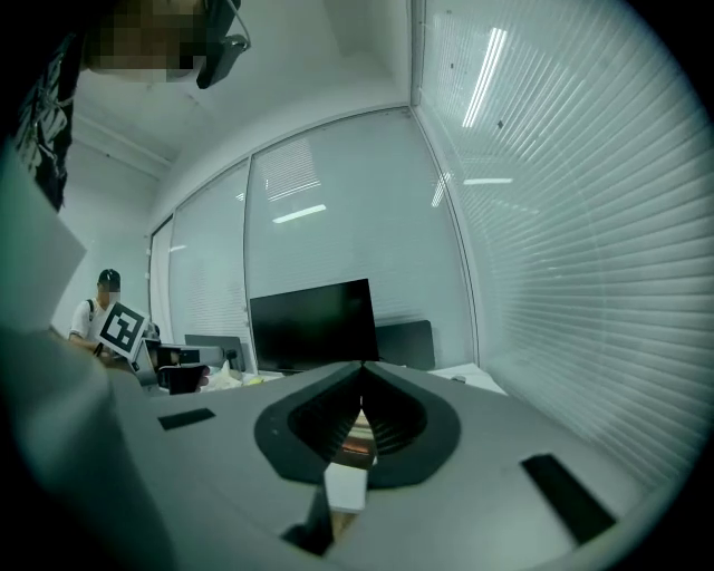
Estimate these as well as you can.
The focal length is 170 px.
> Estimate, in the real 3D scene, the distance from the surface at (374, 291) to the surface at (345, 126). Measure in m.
1.114 m
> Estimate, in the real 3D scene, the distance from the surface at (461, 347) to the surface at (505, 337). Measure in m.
0.262 m
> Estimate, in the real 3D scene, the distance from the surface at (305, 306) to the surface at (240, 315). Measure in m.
0.618 m
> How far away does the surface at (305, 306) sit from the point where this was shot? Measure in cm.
68.0 cm
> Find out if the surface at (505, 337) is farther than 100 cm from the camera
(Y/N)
N
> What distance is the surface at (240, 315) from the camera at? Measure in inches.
37.2 in
